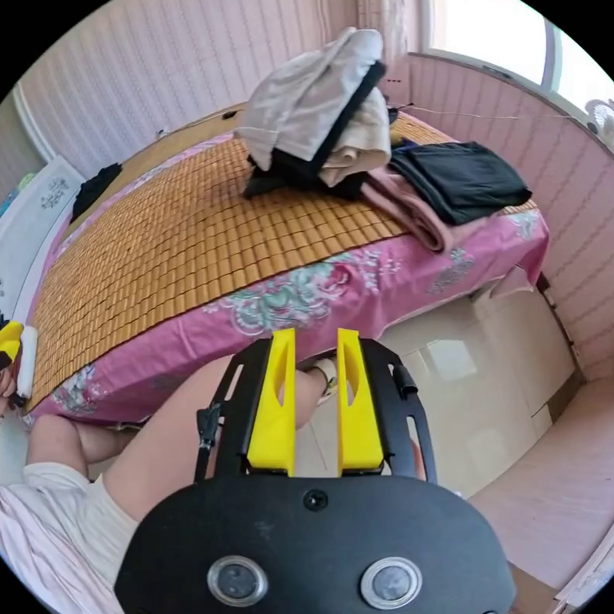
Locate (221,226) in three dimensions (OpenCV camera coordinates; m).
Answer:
(-0.179, -0.170, 0.424)

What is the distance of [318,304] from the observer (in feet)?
1.109

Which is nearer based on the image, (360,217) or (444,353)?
(360,217)

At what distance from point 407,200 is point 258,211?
0.947 ft

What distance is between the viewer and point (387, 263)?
1.112 feet

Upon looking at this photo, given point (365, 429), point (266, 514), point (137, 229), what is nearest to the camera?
point (266, 514)

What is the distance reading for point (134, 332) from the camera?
337 mm

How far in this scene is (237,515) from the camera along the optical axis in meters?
0.035

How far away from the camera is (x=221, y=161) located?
0.603 metres

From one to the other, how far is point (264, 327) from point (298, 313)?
5.7 cm

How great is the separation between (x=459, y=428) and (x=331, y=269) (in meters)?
0.762

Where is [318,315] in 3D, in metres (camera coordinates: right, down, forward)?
(0.018, 0.013, 0.344)

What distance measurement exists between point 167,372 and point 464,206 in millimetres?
625

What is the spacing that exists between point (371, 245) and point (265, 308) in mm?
202

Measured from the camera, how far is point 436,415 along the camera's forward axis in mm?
632

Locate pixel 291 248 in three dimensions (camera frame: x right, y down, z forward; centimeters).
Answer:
(-2.7, -9.8, 36.1)

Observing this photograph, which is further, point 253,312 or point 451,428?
point 451,428

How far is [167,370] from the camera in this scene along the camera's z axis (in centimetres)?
33.2

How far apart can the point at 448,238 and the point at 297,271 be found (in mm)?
249

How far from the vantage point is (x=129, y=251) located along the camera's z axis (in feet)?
1.539

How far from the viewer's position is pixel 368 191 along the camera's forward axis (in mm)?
379

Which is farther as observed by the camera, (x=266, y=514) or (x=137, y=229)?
(x=137, y=229)

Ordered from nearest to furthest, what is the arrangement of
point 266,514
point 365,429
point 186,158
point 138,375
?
point 266,514 < point 365,429 < point 138,375 < point 186,158
